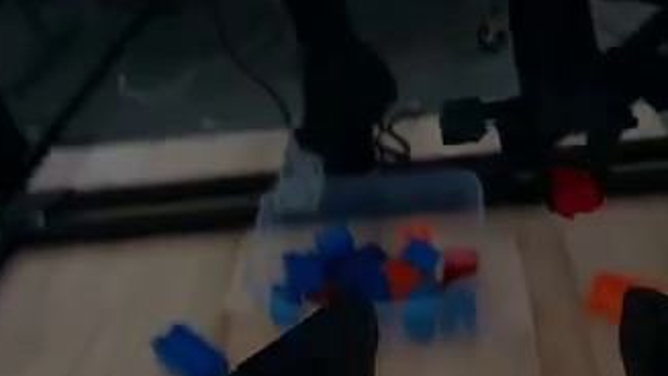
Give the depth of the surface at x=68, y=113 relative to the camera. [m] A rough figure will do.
~2.89 meters.
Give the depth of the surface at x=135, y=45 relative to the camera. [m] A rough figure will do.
~3.32 meters.
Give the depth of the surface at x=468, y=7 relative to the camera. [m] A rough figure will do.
~3.05 meters.
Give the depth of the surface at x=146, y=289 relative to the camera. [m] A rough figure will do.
~0.68 meters.
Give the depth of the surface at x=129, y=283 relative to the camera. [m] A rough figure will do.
~0.69 meters.
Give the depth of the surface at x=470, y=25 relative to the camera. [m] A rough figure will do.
~2.90 meters.
